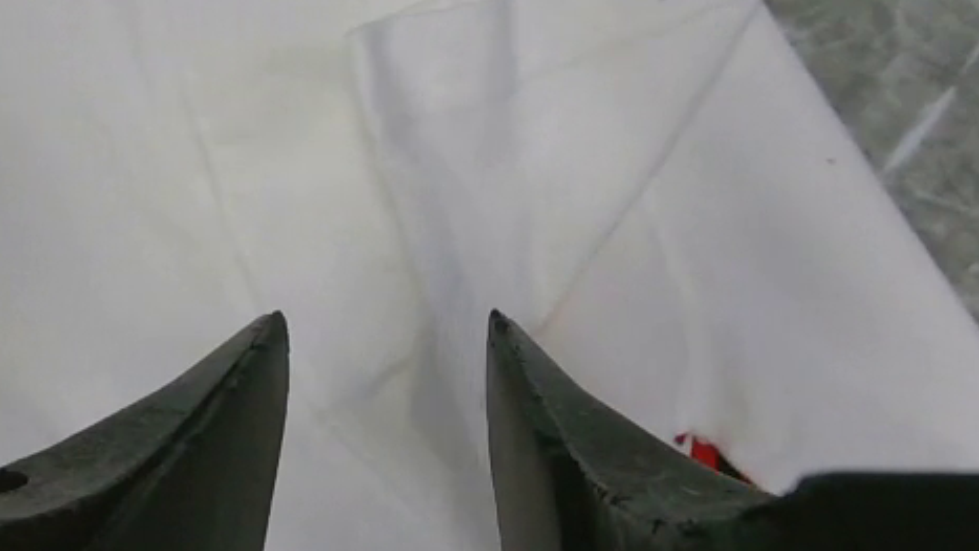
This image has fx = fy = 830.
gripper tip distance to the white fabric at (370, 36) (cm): 11.2
